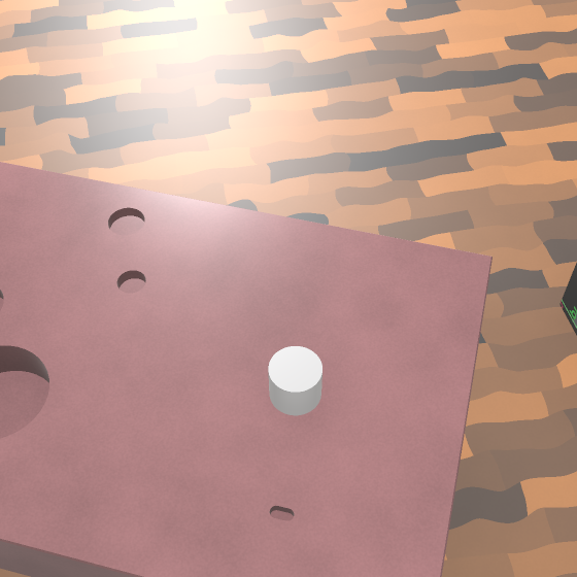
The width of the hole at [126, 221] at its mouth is 1.4 centimeters.
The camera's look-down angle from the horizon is 53°.
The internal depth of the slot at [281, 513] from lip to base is 0.3 centimeters.
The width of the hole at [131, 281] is 1.0 centimeters.
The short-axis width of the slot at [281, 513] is 0.4 centimeters.
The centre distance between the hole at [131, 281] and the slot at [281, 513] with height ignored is 10.4 centimeters.
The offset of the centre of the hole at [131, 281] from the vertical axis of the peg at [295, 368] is 7.5 centimeters.
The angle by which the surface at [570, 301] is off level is 90°.
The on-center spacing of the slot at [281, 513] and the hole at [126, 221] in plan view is 13.1 centimeters.
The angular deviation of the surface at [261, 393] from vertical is 90°.
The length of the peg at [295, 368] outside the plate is 1.5 centimeters.
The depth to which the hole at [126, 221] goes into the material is 0.5 centimeters.
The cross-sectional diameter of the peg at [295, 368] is 1.7 centimeters.
